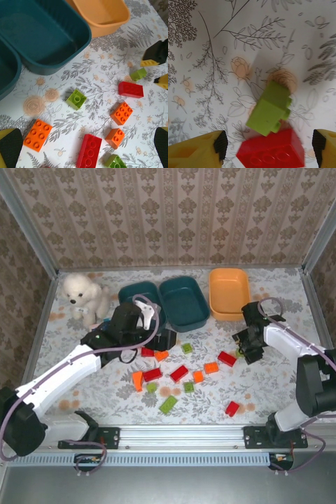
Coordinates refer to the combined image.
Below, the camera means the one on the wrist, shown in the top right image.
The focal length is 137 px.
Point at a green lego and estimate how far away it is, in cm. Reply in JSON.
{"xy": [269, 109], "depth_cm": 9.6}
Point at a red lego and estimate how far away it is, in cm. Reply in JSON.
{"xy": [272, 154], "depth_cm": 12.9}
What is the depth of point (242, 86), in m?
0.130
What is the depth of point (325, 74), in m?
0.108
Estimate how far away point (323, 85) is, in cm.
11.2
